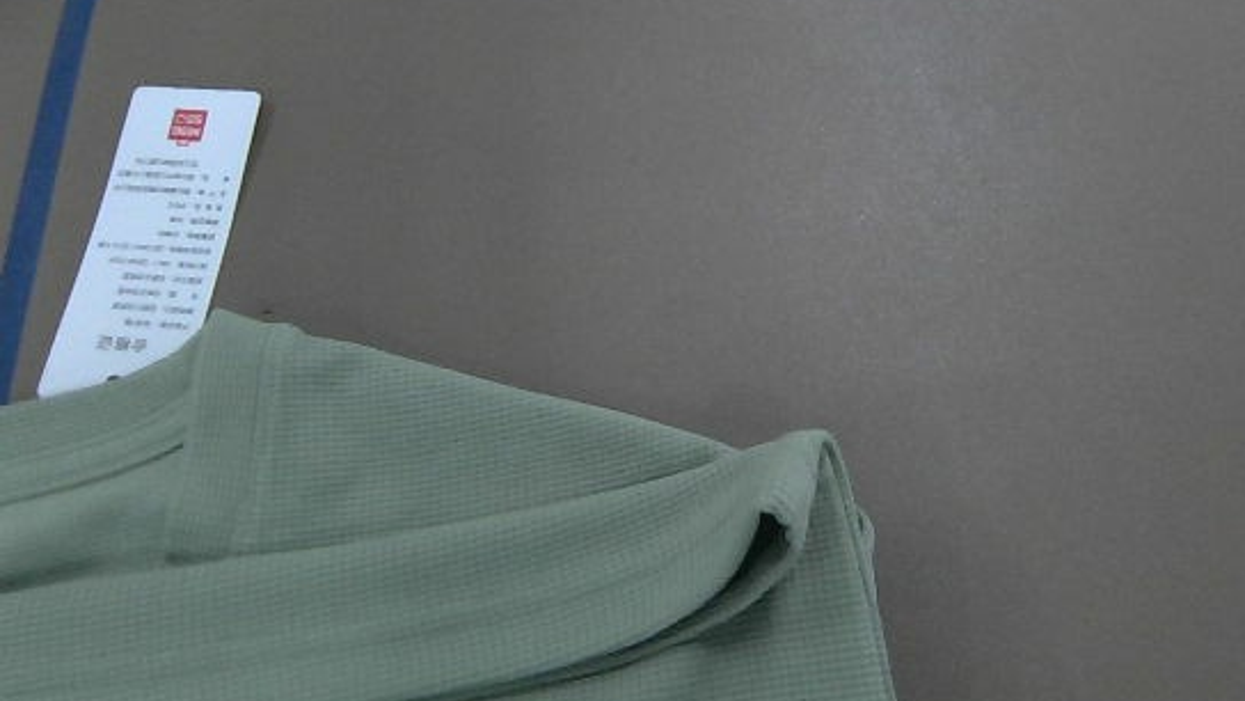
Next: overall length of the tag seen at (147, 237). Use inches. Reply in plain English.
At its longest, the tag seen at (147, 237) measures roughly 3.6 in.
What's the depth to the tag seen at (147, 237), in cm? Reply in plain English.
From where the picture was taken, the tag seen at (147, 237) is about 31.1 cm away.
